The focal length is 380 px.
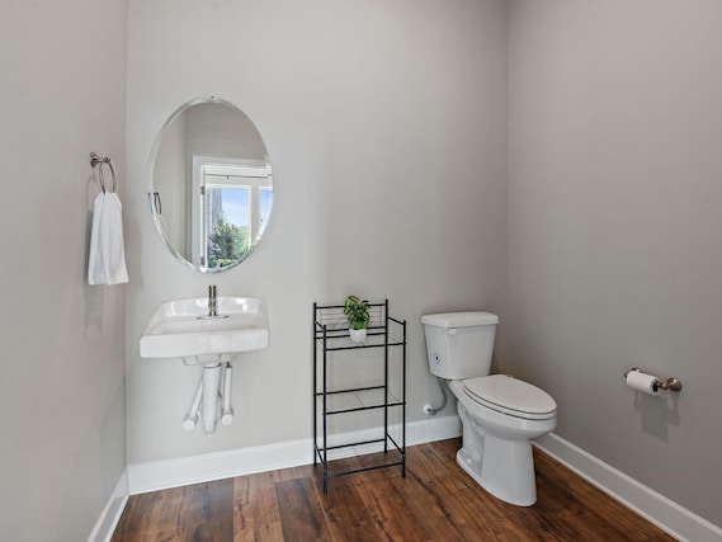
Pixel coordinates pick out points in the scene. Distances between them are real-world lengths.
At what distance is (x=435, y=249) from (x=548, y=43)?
1322 mm

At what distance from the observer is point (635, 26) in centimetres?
171

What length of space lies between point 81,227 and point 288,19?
147 cm

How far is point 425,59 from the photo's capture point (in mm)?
2305

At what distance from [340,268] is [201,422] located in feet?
3.48

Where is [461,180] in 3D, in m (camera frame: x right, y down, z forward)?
(0.63, -0.56, 2.40)

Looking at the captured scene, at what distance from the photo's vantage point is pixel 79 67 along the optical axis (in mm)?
1300

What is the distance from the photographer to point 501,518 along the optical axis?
1.69 m

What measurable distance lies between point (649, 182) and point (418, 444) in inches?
71.7

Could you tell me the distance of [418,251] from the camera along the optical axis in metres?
2.31

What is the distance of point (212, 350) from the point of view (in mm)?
1498

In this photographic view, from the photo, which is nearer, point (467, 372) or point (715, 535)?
point (715, 535)

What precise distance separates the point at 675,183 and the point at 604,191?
318mm

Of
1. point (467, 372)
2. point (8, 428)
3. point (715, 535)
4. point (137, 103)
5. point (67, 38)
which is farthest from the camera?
point (467, 372)

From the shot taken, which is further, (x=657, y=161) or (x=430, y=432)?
(x=430, y=432)

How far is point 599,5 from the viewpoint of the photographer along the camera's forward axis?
1.87 meters

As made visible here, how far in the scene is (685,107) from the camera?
1.53 meters

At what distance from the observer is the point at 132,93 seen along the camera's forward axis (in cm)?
181

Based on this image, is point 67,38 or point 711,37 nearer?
point 67,38

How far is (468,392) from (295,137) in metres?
1.61

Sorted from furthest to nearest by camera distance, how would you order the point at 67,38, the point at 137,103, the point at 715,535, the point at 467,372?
the point at 467,372 → the point at 137,103 → the point at 715,535 → the point at 67,38

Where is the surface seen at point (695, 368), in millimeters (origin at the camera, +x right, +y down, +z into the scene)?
(1325, 386, 1509)

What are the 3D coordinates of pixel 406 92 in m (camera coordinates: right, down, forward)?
(0.27, -1.06, 2.27)
